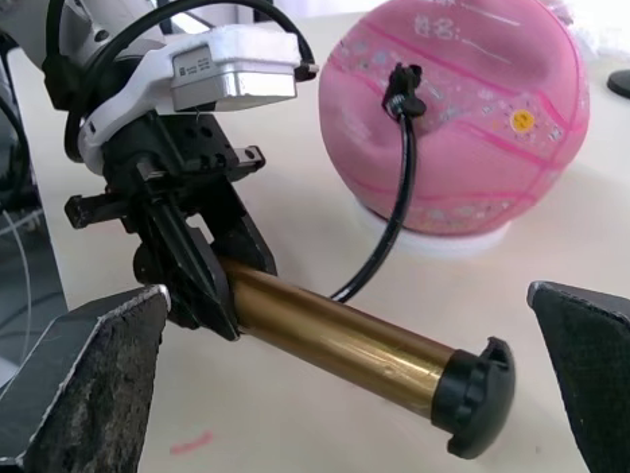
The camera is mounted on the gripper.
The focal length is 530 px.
What's the depth to the surface at (x=146, y=70) (inches)?
Answer: 8.6
What distance separates the surface at (x=315, y=210) from the camera (inches)?
Answer: 15.9
what depth is the surface at (x=66, y=43) at
(Unit: inches)
Answer: 10.0
